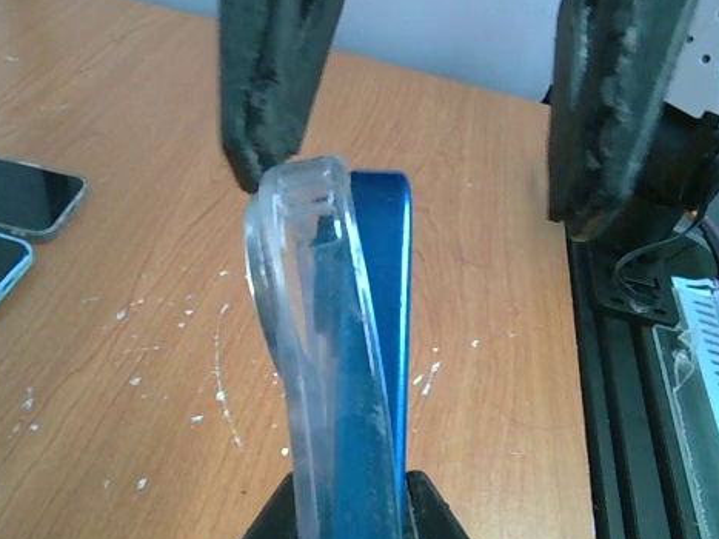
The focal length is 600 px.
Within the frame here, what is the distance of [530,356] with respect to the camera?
0.440 meters

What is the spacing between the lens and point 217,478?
327 millimetres

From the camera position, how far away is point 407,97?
0.699 meters

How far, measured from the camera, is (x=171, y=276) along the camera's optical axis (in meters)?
0.431

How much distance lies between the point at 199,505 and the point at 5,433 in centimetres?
11.6

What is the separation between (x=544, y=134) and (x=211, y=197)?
39.7 centimetres

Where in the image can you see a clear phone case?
(297,273)

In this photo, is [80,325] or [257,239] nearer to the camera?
[257,239]

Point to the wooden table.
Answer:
(90, 427)

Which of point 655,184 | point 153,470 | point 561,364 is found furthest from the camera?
point 655,184

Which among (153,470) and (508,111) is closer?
(153,470)

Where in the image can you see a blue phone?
(382, 319)

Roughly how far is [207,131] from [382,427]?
1.822ft

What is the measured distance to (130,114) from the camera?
571mm

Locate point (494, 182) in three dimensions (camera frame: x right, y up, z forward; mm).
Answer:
(134, 86, 603)

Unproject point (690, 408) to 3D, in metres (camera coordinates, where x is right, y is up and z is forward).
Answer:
(0.235, -0.099, 0.427)

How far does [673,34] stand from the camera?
2.82 inches

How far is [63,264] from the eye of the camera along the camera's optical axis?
420mm

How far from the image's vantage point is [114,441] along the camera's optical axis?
33.2cm

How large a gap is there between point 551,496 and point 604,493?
0.113 feet
